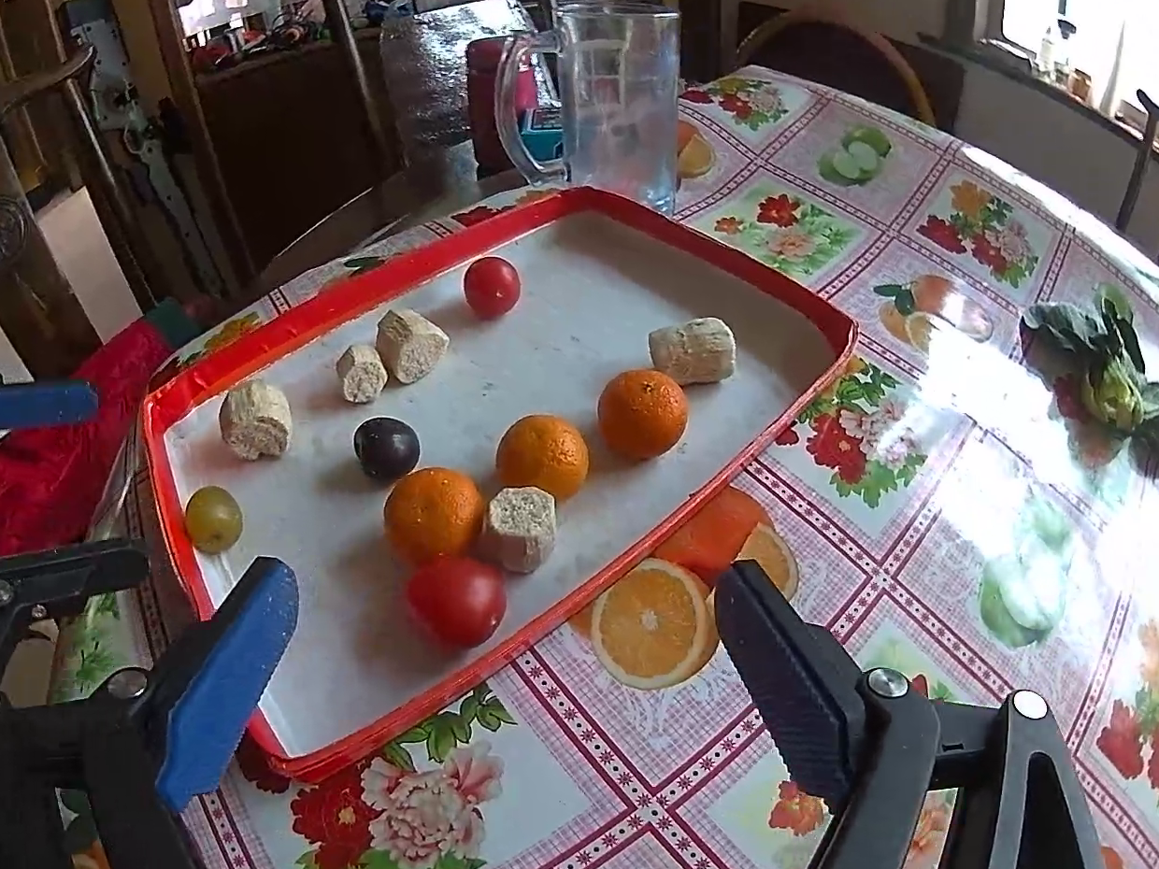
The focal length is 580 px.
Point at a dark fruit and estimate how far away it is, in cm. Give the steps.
Location: (386, 443)
Endpoints: (360, 461), (414, 432)
Apparent size = √((414 − 360)² + (461 − 432)²) = 61 px
Actual size ≈ 2.5 cm
Depth = focal length × actual size / apparent size = 580 × 2.5 / 61 = 23.8 cm
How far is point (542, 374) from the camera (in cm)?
27.3
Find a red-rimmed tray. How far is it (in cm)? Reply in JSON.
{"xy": [609, 270], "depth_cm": 32.7}
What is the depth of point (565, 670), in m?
0.175
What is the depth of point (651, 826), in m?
0.133
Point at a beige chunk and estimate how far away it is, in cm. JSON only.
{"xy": [256, 414], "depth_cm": 23.2}
